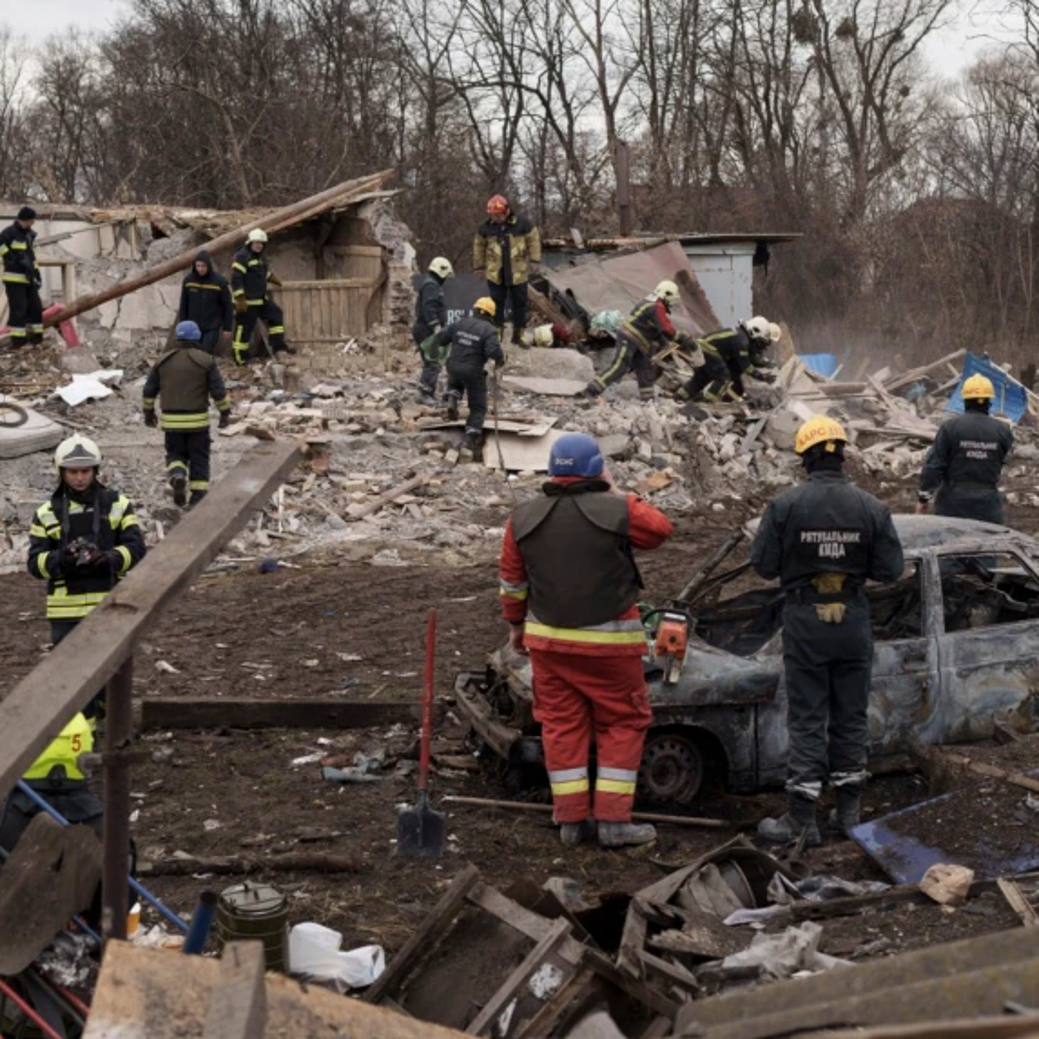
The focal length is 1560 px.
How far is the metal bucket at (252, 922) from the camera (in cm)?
505.5
